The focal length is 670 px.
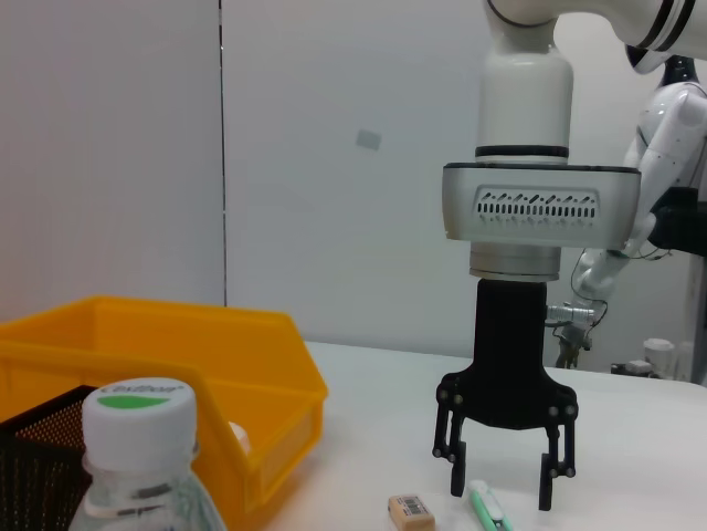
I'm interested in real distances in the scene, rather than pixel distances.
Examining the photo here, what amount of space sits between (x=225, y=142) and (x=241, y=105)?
0.052 metres

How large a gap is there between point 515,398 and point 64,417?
276 millimetres

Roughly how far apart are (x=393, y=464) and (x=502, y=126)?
0.281 metres

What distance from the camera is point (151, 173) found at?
75.1 centimetres

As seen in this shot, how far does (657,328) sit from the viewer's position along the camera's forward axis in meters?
2.417

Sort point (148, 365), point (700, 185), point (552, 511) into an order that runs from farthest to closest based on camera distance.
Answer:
1. point (700, 185)
2. point (552, 511)
3. point (148, 365)

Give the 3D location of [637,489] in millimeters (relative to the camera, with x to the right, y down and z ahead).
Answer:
(221, 167, 514)

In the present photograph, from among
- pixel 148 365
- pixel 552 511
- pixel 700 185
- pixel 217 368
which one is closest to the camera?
pixel 148 365

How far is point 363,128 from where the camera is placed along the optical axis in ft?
2.746

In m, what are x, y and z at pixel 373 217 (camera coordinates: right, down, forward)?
(0.036, -0.065, 0.852)

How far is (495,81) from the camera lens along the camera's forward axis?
1.446ft

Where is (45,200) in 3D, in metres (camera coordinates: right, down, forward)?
(-0.268, -0.061, 0.606)

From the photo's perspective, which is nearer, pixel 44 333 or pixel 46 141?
pixel 44 333

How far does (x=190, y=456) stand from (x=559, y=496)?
14.93 inches

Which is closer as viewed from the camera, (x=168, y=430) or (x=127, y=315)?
(x=168, y=430)

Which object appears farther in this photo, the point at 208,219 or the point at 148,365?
the point at 208,219

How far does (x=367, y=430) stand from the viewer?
2.007 feet

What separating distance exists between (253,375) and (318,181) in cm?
37.8

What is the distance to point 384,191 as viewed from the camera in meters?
0.843

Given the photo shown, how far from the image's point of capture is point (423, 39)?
799 mm

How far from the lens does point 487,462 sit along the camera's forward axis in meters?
0.555

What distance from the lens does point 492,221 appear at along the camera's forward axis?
1.390ft

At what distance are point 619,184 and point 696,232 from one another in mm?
1641
